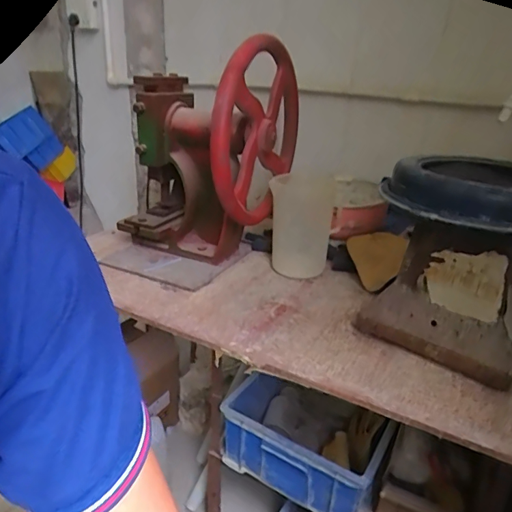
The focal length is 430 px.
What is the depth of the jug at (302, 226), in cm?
96.1
